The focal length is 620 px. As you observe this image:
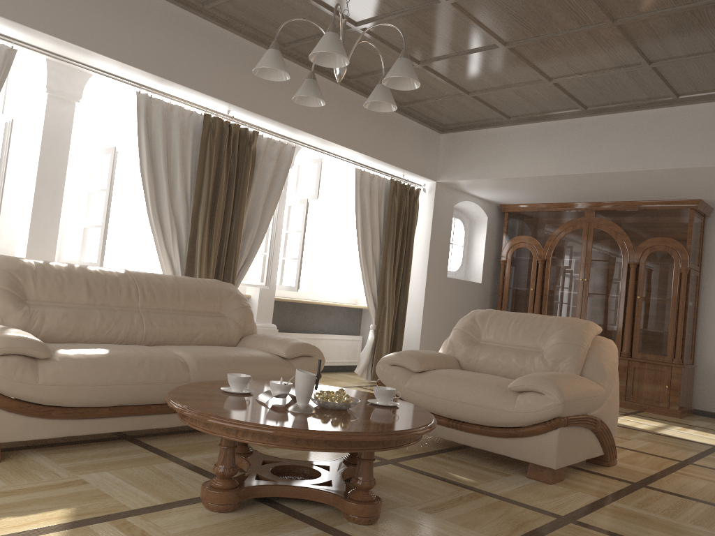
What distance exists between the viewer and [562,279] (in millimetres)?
7453

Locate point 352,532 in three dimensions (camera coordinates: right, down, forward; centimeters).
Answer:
(-2, 98, 230)

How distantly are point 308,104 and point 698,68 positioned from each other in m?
3.35

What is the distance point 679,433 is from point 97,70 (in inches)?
217

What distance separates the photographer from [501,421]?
346 centimetres

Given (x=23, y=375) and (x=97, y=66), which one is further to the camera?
(x=97, y=66)

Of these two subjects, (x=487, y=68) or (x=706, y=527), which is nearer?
(x=706, y=527)

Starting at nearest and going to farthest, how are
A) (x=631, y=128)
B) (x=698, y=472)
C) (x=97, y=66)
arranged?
(x=698, y=472) < (x=97, y=66) < (x=631, y=128)

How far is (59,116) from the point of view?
4450 millimetres

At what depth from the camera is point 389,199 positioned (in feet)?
21.8

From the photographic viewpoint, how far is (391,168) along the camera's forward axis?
663 cm

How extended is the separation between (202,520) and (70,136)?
10.9 ft

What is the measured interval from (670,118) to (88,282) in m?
4.92

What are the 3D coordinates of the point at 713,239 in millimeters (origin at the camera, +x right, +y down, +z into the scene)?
(3988, -324, 6928)

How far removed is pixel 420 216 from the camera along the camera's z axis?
7.16m

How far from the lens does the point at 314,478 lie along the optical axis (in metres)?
2.75

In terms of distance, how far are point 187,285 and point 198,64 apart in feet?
5.75

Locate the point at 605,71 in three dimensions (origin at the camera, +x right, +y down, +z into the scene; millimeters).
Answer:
(1983, -1575, 4961)

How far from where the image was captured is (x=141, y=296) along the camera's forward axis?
3777 mm

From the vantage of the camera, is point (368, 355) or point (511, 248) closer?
point (368, 355)

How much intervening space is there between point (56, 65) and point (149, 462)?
2.99m

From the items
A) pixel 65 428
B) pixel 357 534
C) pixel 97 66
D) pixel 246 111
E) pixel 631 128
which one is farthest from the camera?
pixel 631 128

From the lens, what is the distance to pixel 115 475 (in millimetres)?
2660
